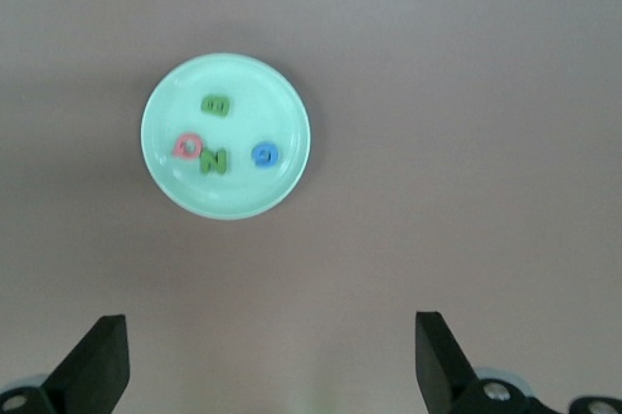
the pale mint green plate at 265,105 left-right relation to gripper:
left
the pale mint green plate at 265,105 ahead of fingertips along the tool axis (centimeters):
43
